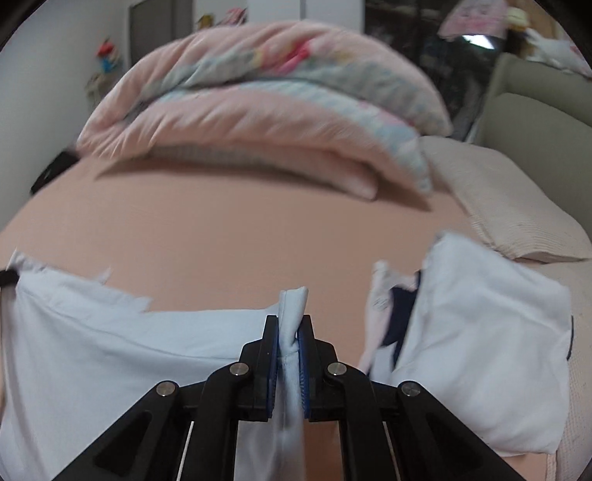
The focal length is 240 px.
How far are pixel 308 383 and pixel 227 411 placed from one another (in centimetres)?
3.2

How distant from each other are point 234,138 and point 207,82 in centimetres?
16.7

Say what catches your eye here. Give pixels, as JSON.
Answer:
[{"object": "pale blue garment", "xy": [116, 339]}, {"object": "beige pillow", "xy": [504, 207]}]

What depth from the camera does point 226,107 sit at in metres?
0.367

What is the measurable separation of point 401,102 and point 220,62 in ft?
1.252

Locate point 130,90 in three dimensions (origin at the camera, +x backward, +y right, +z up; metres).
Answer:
(-0.422, -0.426, 0.409)

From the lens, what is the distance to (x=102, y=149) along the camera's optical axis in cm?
46.3

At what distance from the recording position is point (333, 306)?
24.7 cm

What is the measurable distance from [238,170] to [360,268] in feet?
1.127

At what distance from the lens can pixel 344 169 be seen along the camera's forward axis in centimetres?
43.9

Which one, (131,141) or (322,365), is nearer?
(322,365)

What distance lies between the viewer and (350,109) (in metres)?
0.386

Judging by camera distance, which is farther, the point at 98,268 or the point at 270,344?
the point at 98,268

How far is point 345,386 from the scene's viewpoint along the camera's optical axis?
6.9 centimetres

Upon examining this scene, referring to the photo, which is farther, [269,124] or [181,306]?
[269,124]

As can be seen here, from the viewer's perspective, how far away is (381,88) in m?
0.399

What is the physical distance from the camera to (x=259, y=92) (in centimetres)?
35.9

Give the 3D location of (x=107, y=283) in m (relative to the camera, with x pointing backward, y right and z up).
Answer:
(-0.240, -0.249, -0.053)
